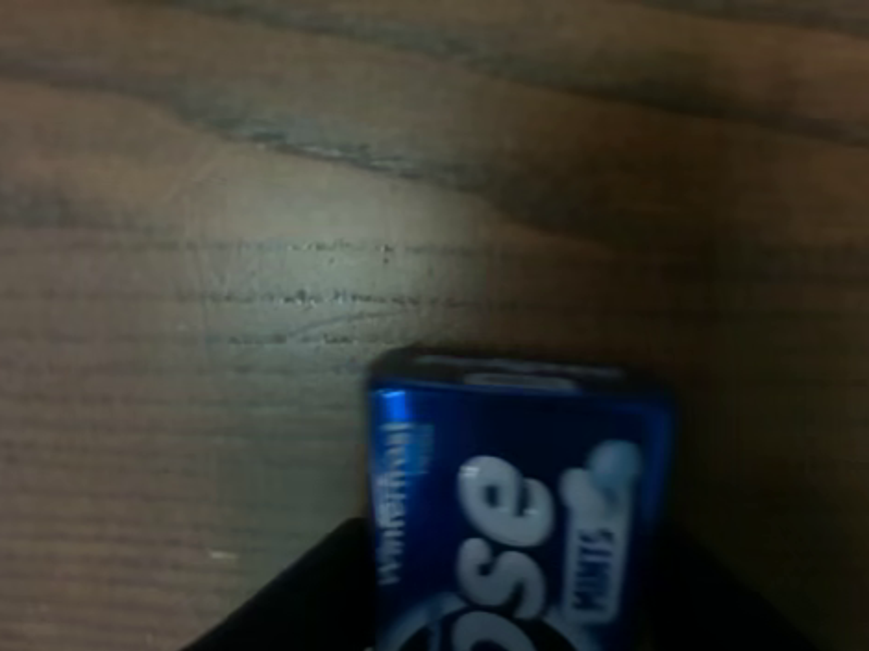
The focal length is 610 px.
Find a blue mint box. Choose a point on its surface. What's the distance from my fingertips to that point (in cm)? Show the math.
Where the fingertips would meet: at (522, 524), depth ~ 9.9 cm
Blue mint box: at (520, 491), depth ~ 7.2 cm
Ahead = object depth - fingertip depth = 7.2 - 9.9 = -2.7 cm
Right of the fingertips ~ 0.0 cm
Down from the fingertips ~ -1.3 cm
Straight-line distance = sqrt(ahead**2 + right**2 + down**2) = sqrt((-2.7)**2 + 0.0**2 + (-1.3)**2) = 3.0 cm
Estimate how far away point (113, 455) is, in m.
0.09
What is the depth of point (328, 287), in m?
0.09
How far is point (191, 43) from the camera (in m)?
0.08
